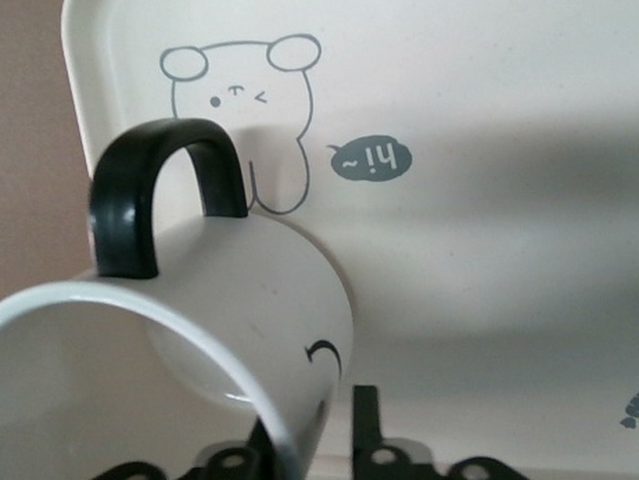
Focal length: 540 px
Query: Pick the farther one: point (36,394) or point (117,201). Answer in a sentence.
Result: Looking at point (36,394) and point (117,201), the one further back is point (36,394).
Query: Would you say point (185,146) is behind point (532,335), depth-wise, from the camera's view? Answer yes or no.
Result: No
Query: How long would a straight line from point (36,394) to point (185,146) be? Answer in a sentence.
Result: The vector from point (36,394) to point (185,146) has a length of 85 mm.
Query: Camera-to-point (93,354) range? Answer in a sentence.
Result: In camera coordinates, point (93,354) has a depth of 179 mm.
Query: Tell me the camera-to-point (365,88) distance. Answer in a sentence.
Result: The distance from the camera to point (365,88) is 177 mm.
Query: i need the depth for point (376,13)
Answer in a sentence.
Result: Along the camera's viewing axis, point (376,13) is 169 mm out.
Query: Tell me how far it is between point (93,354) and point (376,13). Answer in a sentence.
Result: distance from point (93,354) to point (376,13) is roughly 143 mm
